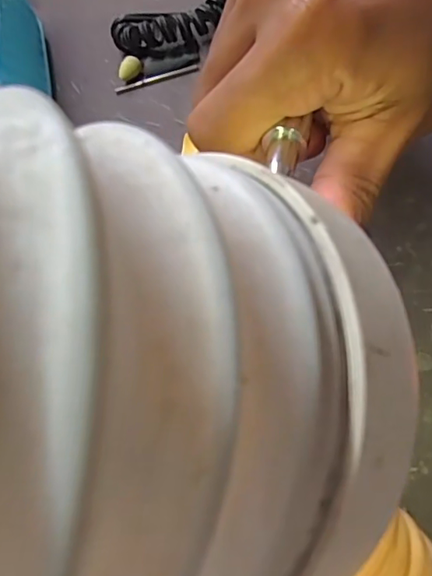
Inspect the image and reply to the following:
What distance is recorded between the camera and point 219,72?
0.506 ft

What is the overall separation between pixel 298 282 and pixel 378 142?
4.20 inches

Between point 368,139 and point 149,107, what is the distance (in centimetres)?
15.2

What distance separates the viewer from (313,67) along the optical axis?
0.13 meters

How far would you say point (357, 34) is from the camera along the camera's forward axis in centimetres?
12.4

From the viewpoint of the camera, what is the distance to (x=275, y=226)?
57mm

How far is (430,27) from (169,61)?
0.564 feet

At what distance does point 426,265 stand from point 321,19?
0.11 meters

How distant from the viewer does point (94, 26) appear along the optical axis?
0.30m

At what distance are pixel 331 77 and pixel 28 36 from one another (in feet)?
0.69

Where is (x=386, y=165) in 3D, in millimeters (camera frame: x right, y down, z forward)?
(49, -35, 141)

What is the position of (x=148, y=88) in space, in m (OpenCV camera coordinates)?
(-0.035, -0.106, 0.272)

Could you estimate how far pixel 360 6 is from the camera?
4.83 inches

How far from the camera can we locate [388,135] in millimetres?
144

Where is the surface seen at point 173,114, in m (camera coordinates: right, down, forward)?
(-0.020, -0.088, 0.260)

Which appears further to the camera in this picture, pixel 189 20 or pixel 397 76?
pixel 189 20

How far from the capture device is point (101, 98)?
275 mm

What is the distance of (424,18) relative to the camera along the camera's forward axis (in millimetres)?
133

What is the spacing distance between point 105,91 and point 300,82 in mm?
174
